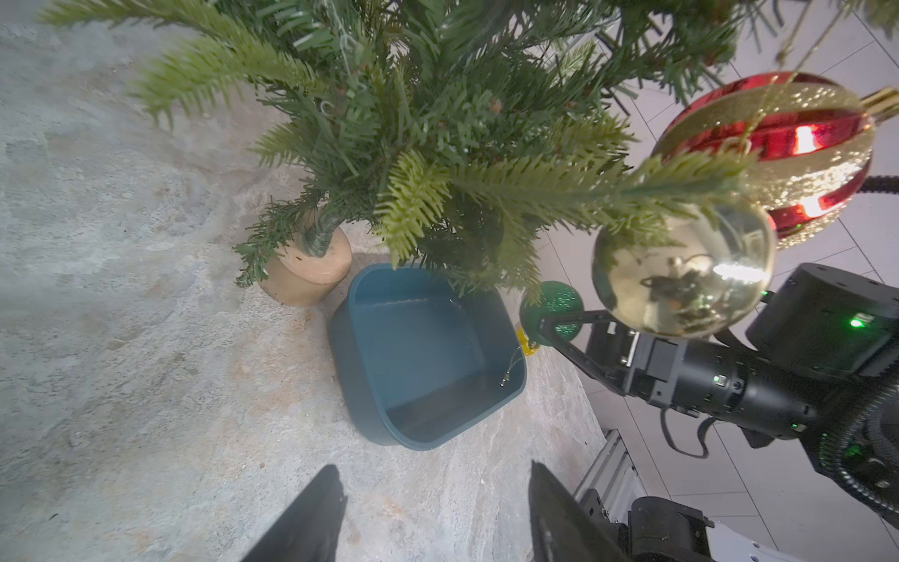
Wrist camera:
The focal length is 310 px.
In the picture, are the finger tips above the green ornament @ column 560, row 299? No.
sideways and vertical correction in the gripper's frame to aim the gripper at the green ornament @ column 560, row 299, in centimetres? You'd move 11.2 cm right and 5.0 cm down.
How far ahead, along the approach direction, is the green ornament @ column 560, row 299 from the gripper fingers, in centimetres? Something like 19.4 cm.
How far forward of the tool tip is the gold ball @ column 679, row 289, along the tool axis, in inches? Approximately 1.4 in.
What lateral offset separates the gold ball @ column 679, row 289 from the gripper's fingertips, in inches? That's 3.3 in right.
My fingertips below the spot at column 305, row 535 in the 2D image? No.
